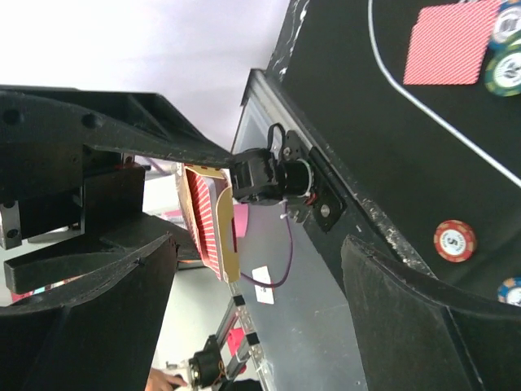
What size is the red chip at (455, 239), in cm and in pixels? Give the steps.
Real size ≈ 4.3 cm
Opposite edges: (447, 260), (462, 222)
Size in the image = √((462 − 447)² + (260 − 222)²) = 41 px
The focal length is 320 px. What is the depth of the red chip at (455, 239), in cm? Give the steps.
Depth = focal length × real size ÷ size in the image = 320 × 4.3 ÷ 41 = 33.6 cm
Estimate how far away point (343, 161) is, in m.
0.482
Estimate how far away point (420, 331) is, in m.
0.074
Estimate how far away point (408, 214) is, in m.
0.382
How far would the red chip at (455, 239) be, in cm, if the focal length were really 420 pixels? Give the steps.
Depth = focal length × real size ÷ size in the image = 420 × 4.3 ÷ 41 = 44.0 cm
